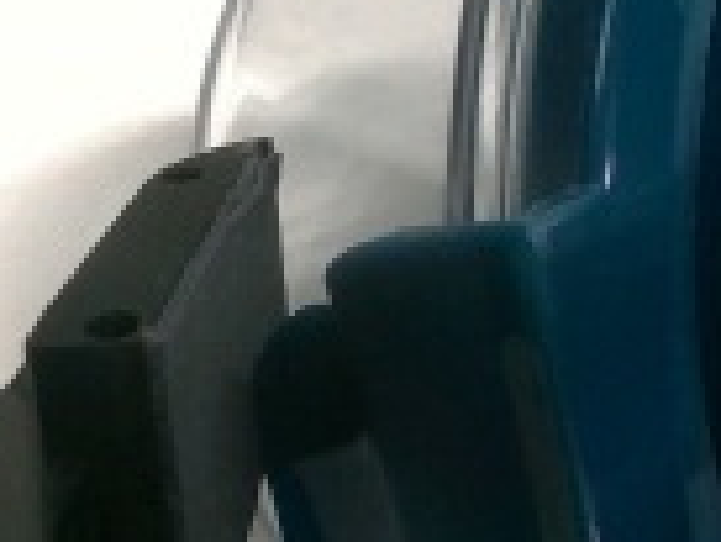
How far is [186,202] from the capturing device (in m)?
0.099

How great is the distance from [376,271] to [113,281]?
0.019m

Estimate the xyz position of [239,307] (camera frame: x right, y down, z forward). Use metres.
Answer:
(-0.010, 0.003, 0.096)

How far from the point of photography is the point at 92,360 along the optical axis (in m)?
0.077

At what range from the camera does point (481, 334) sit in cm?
7.7

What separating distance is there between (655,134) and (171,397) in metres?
0.040

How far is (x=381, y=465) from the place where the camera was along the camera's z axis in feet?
0.281

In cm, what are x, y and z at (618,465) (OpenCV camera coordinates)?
(1.9, 1.4, 8.1)

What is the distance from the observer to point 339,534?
10.6 cm

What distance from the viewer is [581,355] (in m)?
0.077

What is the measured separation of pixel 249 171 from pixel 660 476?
45mm

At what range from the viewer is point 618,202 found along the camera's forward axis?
8.1 cm

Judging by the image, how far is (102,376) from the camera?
0.253ft

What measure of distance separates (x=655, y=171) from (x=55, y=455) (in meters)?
0.047

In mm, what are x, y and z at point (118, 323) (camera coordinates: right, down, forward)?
(-16, 4, 81)

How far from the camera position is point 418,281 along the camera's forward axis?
8.0 cm
